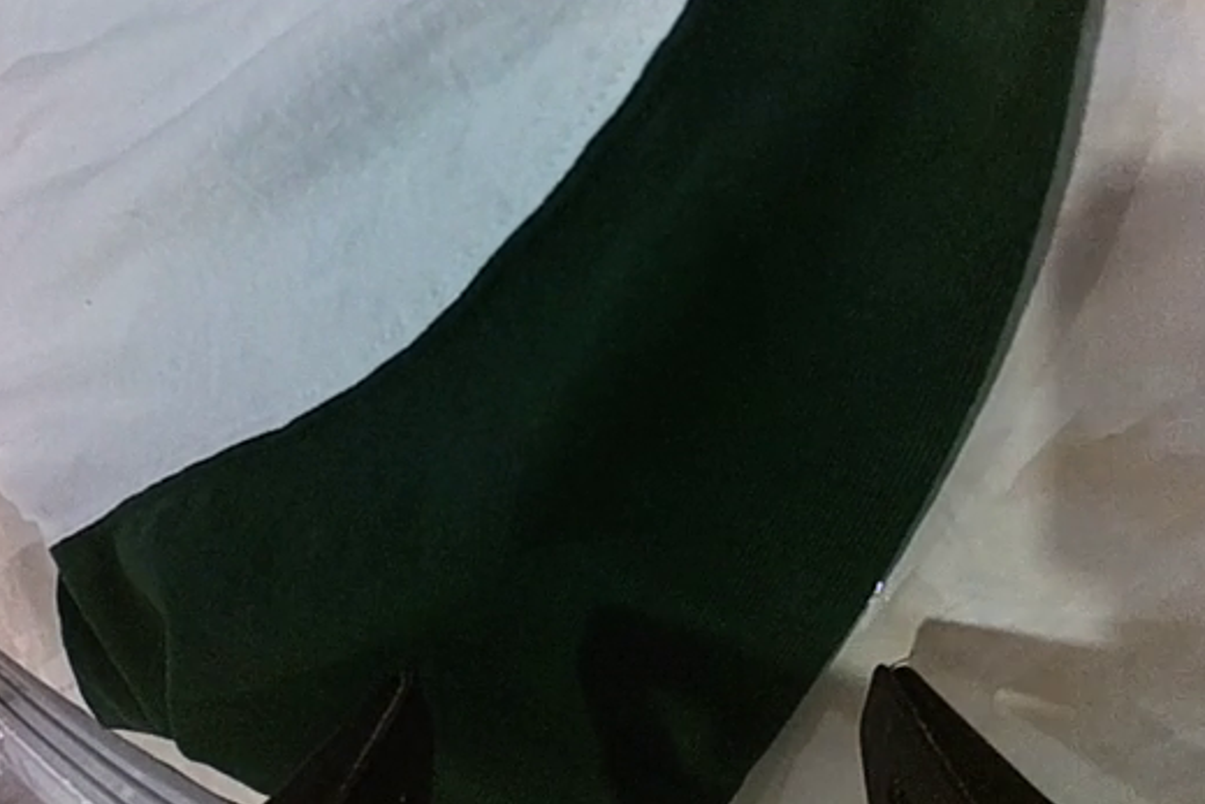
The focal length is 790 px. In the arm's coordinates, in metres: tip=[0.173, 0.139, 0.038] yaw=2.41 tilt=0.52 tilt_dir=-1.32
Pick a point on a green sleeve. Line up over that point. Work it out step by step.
Green sleeve: pixel (775, 339)
Spot straight below the gripper: (721, 619)
Offset right in the picture ~ 0.007 m
Offset up in the picture ~ 0.046 m
Picture right, in the arm's axes = (cos(yaw), sin(yaw)) = (cos(2.41), sin(2.41)) = (-0.744, 0.668)
Picture up, in the arm's axes = (-sin(yaw), cos(yaw)) = (-0.668, -0.744)
Move = offset right * picture right + offset up * picture up = 0.007 * (-0.744, 0.668) + 0.046 * (-0.668, -0.744) = (-0.036, -0.030) m
New position = tip + move = (0.173, 0.139) + (-0.036, -0.030) = (0.137, 0.109) m
Length of the move = sqrt((-0.036)**2 + (-0.030)**2) = 0.047 m
Lined up already (within 0.02 m)? 0.047 >= 0.02, so no
